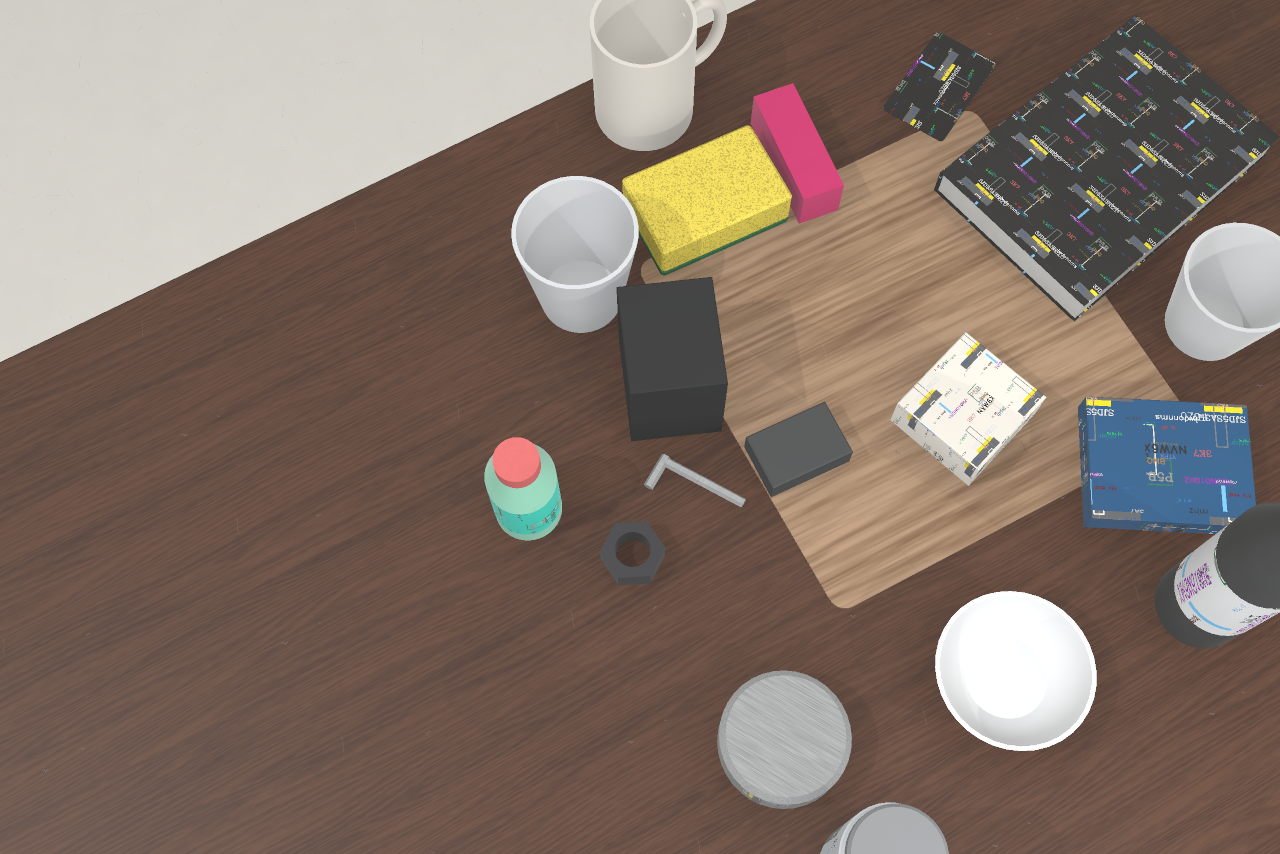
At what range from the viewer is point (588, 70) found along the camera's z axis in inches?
85.38

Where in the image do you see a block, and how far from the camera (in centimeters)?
(798, 449), 101.0 centimeters

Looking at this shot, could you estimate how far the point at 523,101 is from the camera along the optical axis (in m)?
2.151

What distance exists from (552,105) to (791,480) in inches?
14.18

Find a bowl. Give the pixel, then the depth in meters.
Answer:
[1015, 671], 0.976 meters

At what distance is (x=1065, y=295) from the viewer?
105.7 cm

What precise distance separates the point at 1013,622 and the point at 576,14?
1.478m

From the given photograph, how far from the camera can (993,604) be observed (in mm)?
972

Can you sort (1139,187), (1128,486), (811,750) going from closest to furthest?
(811,750) → (1128,486) → (1139,187)

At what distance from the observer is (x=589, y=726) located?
0.969 metres

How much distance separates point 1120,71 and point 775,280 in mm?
312

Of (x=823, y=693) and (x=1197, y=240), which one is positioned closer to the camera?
(x=823, y=693)

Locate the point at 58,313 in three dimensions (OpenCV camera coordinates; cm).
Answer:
(-81.1, -15.8, 203.5)

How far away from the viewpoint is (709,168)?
107.1 cm

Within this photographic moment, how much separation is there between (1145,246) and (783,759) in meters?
0.459

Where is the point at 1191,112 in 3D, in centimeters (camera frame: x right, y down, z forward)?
(41.5, -23.7, 109.7)

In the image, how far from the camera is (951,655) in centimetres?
96.9

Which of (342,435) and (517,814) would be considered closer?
(517,814)

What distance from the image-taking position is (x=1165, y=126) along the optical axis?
1093 mm
